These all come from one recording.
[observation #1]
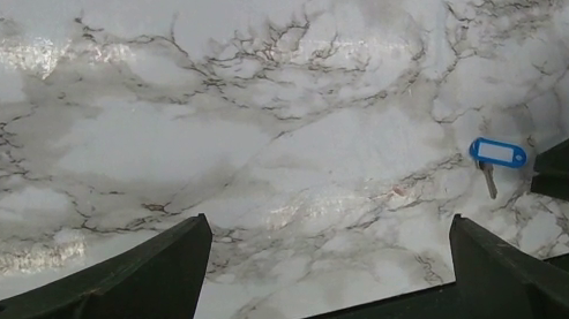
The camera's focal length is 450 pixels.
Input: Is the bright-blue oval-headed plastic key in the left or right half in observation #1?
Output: Right
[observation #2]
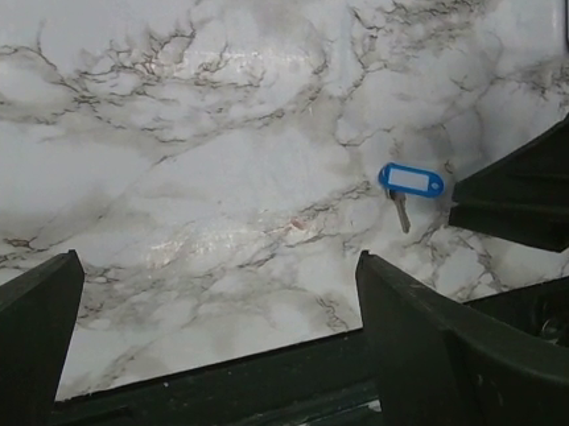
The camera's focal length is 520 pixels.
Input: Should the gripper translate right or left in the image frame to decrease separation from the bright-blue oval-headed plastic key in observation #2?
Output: Right
